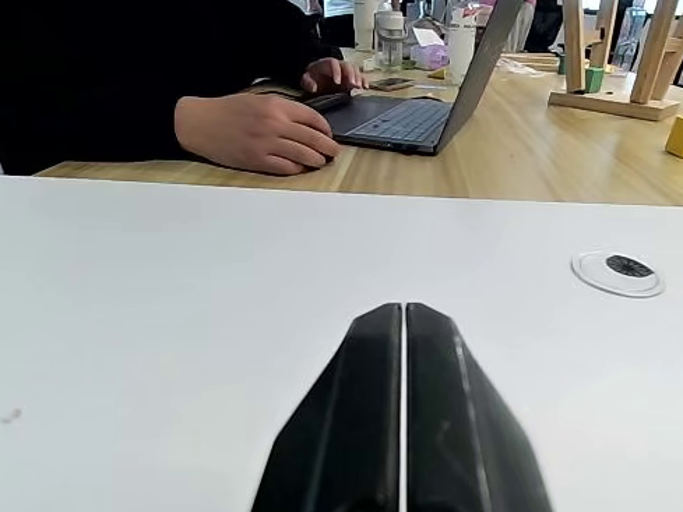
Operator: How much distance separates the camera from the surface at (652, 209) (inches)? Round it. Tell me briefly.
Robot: The surface at (652, 209) is at a depth of 13 inches.
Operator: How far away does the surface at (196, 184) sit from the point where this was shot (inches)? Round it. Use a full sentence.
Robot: The camera is separated from the surface at (196, 184) by 17 inches.
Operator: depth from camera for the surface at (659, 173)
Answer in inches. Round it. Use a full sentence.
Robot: In this image, the depth of the surface at (659, 173) is roughly 17 inches.
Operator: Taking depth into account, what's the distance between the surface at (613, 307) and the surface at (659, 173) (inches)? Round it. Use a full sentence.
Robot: The distance from the surface at (613, 307) to the surface at (659, 173) is 12 inches.
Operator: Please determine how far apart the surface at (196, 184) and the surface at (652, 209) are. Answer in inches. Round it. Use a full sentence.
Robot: Between the surface at (196, 184) and the surface at (652, 209), the distance is 16 inches.
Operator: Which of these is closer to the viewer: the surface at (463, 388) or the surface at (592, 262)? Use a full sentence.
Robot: Comparing how far the surface at (463, 388) and the surface at (592, 262) are from the camera, the nearer is the surface at (463, 388).
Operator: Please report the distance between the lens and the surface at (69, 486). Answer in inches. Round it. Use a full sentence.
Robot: From the viewpoint of this photo, the surface at (69, 486) is 6 inches away.
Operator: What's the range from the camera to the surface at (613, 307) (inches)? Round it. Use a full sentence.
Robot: The camera sees the surface at (613, 307) at a depth of 9 inches.
